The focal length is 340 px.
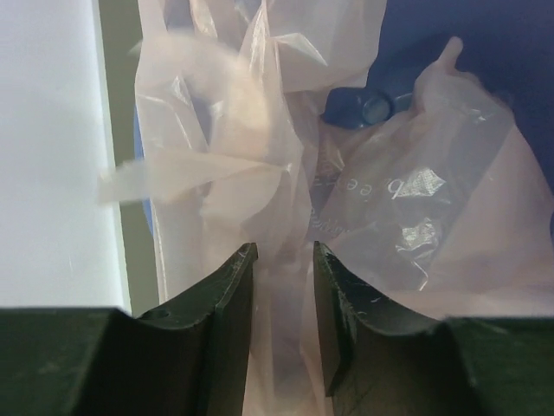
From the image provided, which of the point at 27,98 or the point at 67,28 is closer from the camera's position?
the point at 27,98

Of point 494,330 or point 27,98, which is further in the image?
point 27,98

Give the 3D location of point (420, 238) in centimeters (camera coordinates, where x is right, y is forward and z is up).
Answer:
(9.7, 23.4, -2.1)

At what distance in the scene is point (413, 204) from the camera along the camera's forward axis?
23.8 cm

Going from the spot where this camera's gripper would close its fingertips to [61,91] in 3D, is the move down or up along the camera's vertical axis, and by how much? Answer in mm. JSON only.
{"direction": "up", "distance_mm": 208}

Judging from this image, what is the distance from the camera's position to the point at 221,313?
7.7 centimetres

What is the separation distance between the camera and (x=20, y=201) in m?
0.472

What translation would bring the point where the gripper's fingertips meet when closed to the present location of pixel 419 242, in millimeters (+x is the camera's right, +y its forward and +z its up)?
(95, 85, -4)

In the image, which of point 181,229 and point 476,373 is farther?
point 181,229

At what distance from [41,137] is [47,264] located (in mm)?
192

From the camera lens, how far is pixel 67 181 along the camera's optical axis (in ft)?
1.754

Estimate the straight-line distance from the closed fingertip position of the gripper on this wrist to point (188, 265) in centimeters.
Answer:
4.5

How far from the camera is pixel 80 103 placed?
565 mm

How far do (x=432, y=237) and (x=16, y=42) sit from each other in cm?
61.4

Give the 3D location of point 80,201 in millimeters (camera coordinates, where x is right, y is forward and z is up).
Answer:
(-330, 550, 12)

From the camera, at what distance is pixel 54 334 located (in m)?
0.033

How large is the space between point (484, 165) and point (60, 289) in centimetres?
57.2

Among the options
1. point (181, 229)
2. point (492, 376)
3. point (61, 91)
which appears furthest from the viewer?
point (61, 91)

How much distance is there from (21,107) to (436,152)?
0.557 metres

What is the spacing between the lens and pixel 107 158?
0.582 m

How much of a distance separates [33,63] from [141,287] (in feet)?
1.251

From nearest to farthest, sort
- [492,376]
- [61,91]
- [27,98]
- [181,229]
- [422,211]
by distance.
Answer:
1. [492,376]
2. [181,229]
3. [422,211]
4. [27,98]
5. [61,91]

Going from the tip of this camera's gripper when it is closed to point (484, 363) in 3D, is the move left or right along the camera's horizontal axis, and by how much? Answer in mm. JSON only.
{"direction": "right", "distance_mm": 18}

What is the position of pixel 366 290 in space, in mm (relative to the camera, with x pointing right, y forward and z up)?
(23, 93, -22)

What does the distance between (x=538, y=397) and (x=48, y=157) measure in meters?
0.621

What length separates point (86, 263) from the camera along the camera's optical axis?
549 millimetres

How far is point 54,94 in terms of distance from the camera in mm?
530
